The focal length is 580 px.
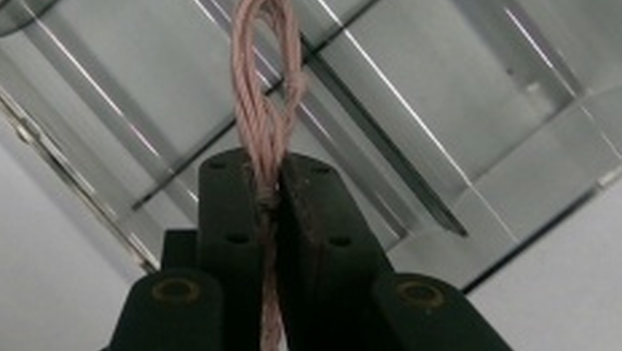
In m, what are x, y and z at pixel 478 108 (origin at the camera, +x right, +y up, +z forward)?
(0.046, 0.019, 0.174)

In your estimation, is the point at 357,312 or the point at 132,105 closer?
the point at 357,312

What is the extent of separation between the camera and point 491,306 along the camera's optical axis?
0.185 metres

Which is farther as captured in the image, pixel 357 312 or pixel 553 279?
pixel 553 279

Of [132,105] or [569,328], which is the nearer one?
[132,105]

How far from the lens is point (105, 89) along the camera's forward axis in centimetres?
15.9

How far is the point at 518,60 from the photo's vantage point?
0.569 feet

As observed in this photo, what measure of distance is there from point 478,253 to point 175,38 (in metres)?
0.096

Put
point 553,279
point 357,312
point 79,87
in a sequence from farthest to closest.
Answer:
1. point 553,279
2. point 79,87
3. point 357,312

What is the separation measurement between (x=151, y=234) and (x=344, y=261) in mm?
104

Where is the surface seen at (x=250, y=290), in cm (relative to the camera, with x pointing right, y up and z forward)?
(-0.8, -1.5, 7.7)

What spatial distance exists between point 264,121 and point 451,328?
0.053 m

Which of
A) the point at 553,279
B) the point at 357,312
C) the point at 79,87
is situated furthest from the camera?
the point at 553,279

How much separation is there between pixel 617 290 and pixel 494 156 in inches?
2.23

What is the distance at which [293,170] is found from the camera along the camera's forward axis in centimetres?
10.1

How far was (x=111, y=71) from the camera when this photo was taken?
0.158 meters

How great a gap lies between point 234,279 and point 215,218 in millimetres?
11

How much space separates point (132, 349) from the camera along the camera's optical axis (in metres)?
0.059

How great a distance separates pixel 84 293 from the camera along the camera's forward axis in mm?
168

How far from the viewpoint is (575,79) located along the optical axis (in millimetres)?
177

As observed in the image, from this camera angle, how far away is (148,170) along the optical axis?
0.539 feet

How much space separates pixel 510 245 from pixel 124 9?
0.375 feet

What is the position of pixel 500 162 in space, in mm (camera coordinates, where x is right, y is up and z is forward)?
(53, 4, 178)
